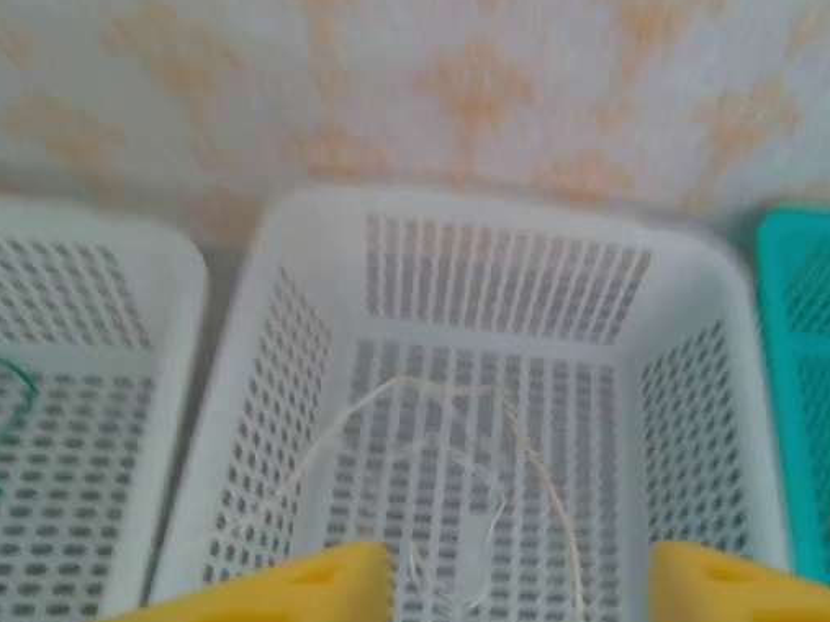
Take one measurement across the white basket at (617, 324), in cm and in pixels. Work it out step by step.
True size ≈ 26.6 cm
Edge pixels: (198, 422), (781, 515)
Size in the image = √((781 − 198)² + (515 − 422)²) = 590 px
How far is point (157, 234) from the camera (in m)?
0.315
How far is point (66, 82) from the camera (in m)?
0.311
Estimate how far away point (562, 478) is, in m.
0.393
